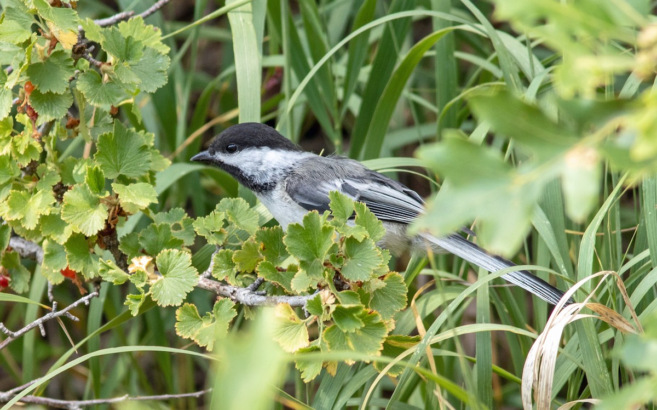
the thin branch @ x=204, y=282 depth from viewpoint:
25.5 centimetres
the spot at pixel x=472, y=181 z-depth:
16.1 centimetres
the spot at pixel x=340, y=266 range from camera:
22.5 centimetres
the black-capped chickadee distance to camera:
31.2 centimetres
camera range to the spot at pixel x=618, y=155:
15.9 centimetres
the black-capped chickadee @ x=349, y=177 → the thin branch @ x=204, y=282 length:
7.8 centimetres
